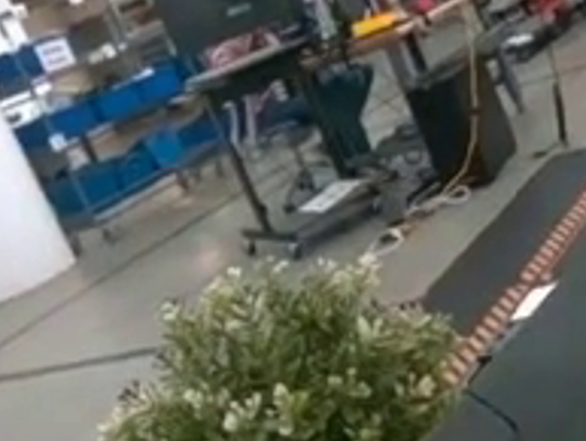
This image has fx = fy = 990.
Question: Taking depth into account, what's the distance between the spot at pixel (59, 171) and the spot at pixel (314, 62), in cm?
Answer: roughly 147.4 cm

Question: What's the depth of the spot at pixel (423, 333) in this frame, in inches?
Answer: I'd say 18.6 in.

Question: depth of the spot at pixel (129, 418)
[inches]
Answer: Its depth is about 18.7 in.

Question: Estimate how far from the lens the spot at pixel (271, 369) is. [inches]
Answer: Estimated at 17.6 in.

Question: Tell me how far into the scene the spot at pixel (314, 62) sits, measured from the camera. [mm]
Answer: The spot at pixel (314, 62) sits about 4405 mm away.

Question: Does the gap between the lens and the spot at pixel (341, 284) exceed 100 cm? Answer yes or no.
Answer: No

